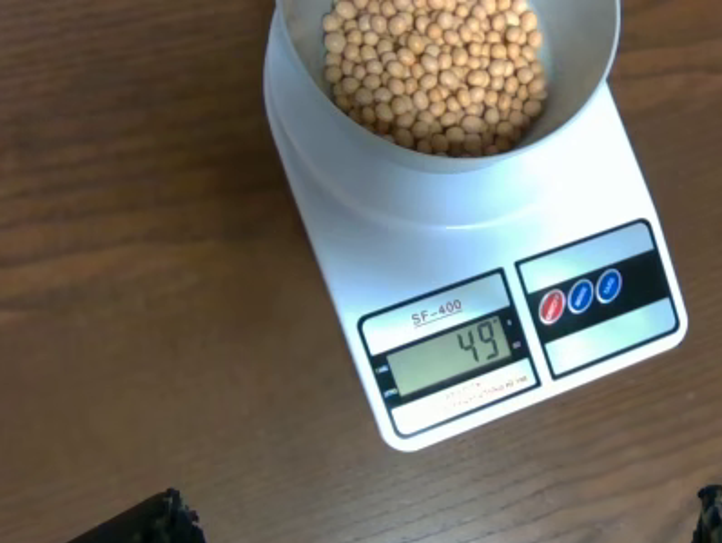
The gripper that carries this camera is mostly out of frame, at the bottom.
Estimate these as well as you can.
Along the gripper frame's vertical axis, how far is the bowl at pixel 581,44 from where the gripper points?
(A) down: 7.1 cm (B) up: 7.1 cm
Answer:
(B) up: 7.1 cm
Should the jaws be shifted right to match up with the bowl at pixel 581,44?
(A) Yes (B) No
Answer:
(A) Yes
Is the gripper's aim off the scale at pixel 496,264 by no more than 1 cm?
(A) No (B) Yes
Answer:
(A) No
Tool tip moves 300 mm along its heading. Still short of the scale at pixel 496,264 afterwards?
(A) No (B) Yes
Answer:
(A) No
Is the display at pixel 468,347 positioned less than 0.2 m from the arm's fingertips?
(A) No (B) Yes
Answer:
(B) Yes
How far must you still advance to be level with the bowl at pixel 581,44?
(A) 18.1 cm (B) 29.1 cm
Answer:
(A) 18.1 cm
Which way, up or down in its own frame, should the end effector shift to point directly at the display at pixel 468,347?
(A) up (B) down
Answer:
(B) down
